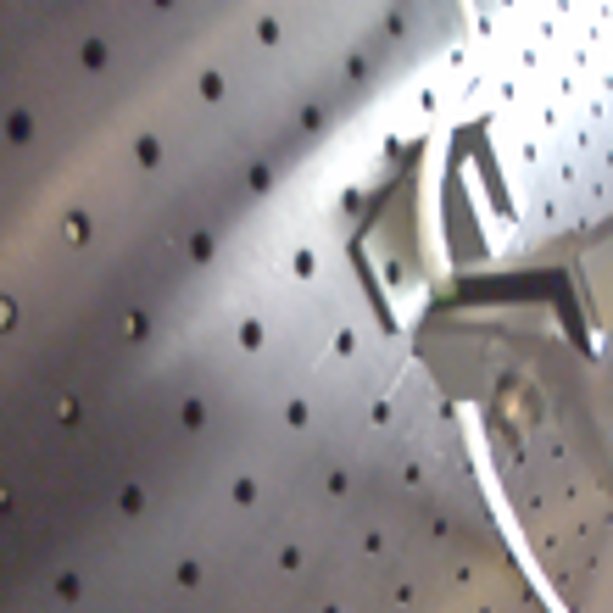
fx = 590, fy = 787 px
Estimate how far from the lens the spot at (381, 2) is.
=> ~19.6cm
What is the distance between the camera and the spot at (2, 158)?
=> ~12.7cm
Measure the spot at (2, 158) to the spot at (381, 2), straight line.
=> ~13.2cm
